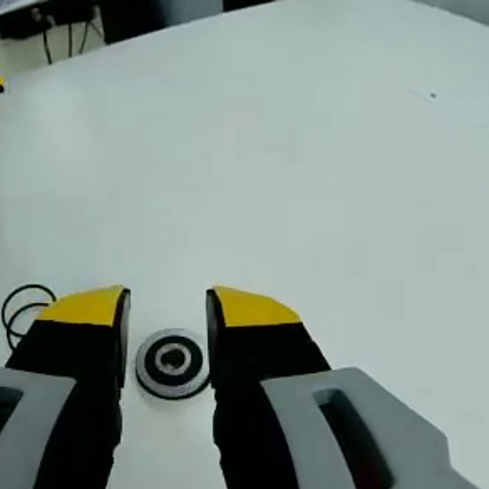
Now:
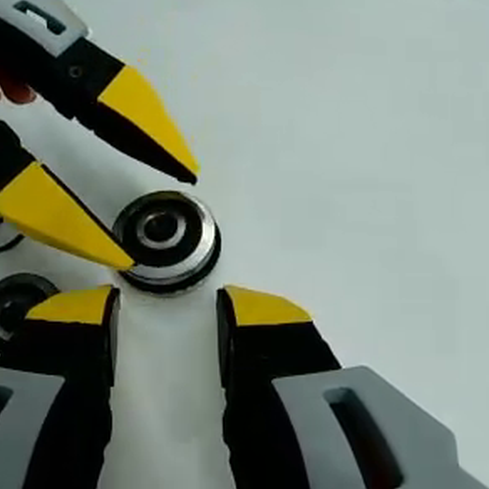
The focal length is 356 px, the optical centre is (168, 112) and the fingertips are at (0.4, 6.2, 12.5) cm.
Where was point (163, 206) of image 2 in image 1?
[175, 342]
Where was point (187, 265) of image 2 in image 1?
[190, 385]
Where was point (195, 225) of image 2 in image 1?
[197, 358]
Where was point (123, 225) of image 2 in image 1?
[145, 352]
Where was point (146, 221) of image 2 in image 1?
[162, 353]
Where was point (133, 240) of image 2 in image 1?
[152, 366]
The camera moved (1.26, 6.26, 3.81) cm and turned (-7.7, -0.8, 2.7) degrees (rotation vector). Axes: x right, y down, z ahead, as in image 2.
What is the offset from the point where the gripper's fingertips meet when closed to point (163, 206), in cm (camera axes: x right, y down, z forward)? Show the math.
Match in image 1: (175, 342)
Lens distortion: too large to triangulate
Depth by eye ≈ 14.1 cm
Right of the camera = (x - centre x) · depth / focal length = (163 - 168) · 14.1 / 356 = -0.2 cm
Down from the camera = (y - centre y) · depth / focal length = (206 - 112) · 14.1 / 356 = 3.7 cm
From the fingertips = (right, down, depth) - fingertips = (-0.2, 3.7, 14.1) - (0.4, 6.2, 12.5) = (-0.6, -2.5, 1.6) cm
Would the fingertips close on that exact spot? no
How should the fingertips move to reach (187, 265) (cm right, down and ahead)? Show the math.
Match in image 1: (190, 385)
Lens distortion: too large to triangulate
Depth by eye ≈ 12.1 cm
Right of the camera ≈ 0.7 cm
Down from the camera ≈ 5.6 cm
From the fingertips = (right, down, depth) - fingertips = (0.7, 5.6, 12.1) - (0.4, 6.2, 12.5) = (0.3, -0.6, -0.4) cm
Would the fingertips close on that exact spot? yes
